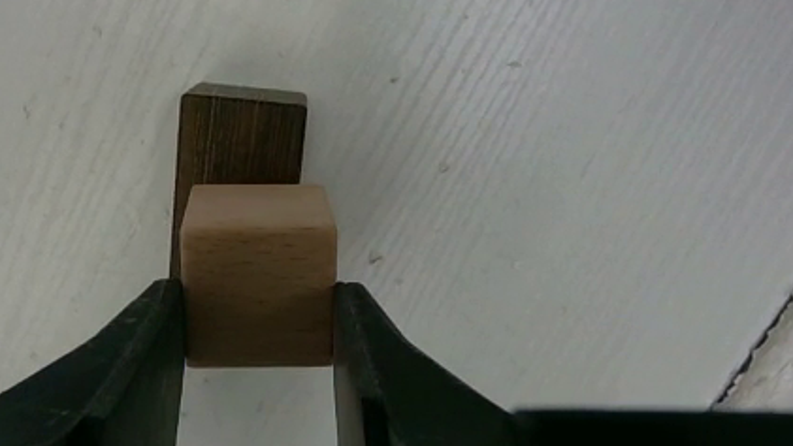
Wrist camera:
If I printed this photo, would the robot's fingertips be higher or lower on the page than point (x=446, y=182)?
lower
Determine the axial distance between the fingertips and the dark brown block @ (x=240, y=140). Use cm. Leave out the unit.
4.8
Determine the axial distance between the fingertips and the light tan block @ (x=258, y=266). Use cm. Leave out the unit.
0.5
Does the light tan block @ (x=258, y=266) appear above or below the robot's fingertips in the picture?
above
